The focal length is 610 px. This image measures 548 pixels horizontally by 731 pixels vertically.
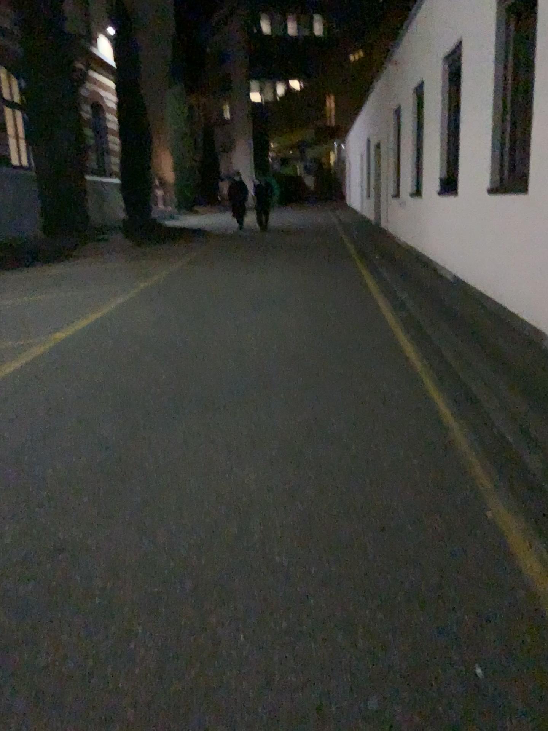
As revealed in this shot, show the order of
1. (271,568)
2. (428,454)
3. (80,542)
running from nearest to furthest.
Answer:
(271,568) < (80,542) < (428,454)

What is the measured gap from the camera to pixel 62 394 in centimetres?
438

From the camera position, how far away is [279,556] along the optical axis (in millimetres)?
2389

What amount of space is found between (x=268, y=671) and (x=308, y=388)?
266 cm

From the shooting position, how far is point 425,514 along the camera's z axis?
2.68m

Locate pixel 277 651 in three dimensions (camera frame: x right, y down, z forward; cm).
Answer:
(1, 91, 190)

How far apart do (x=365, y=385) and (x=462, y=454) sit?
1.22m

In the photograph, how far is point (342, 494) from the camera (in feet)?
9.42

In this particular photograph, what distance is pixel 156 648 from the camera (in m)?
1.92

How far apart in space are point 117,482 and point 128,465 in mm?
194

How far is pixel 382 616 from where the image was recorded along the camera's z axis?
2045mm

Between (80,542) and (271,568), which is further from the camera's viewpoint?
(80,542)

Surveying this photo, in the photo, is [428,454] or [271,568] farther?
[428,454]

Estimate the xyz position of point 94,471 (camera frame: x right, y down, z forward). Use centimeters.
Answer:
(-92, 59, 315)

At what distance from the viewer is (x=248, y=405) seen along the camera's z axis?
159 inches

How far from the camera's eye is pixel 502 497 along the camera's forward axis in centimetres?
281

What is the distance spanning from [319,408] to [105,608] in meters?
2.14

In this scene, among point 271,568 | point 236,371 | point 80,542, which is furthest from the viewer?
point 236,371

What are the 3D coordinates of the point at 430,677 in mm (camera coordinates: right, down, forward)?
(465, 937, 1790)

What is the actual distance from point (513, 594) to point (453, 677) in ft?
1.61

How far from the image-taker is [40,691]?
1758mm

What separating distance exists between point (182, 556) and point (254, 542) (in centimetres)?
29
